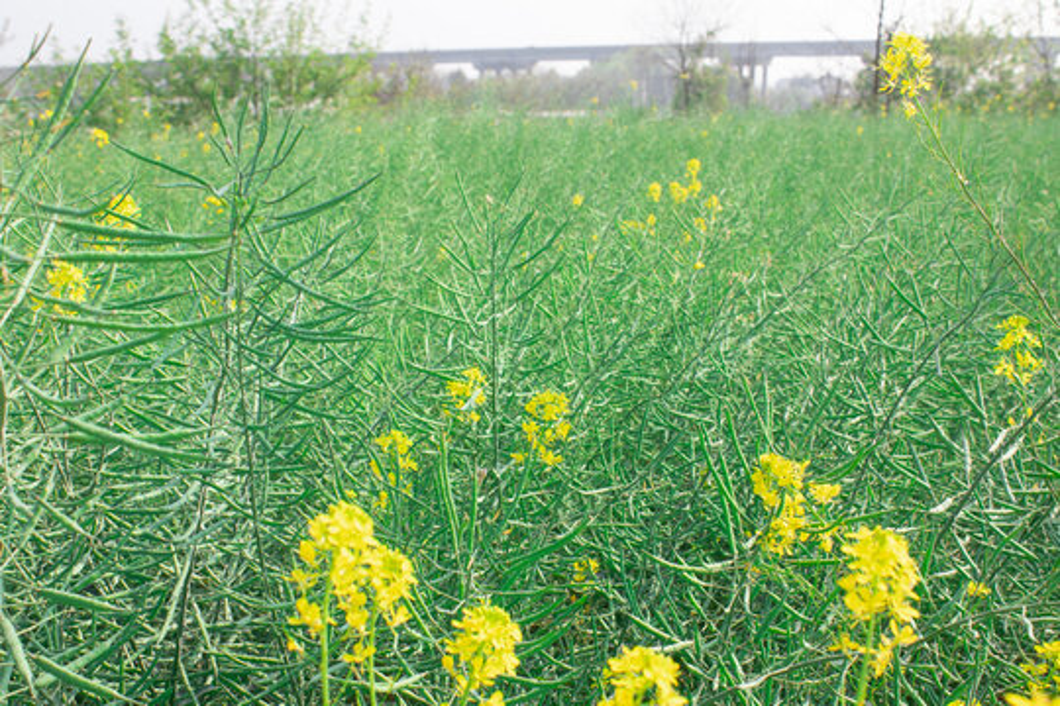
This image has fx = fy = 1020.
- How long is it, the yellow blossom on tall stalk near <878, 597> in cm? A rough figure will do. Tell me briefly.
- It measures roughly 9 cm.
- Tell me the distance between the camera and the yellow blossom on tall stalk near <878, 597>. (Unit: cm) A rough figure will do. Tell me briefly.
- 54 cm.
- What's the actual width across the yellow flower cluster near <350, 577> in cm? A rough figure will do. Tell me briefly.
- 6 cm or so.
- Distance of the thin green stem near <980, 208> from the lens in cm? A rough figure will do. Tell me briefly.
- 90 cm or so.
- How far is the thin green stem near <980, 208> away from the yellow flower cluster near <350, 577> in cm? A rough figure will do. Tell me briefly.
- They're about 66 cm apart.
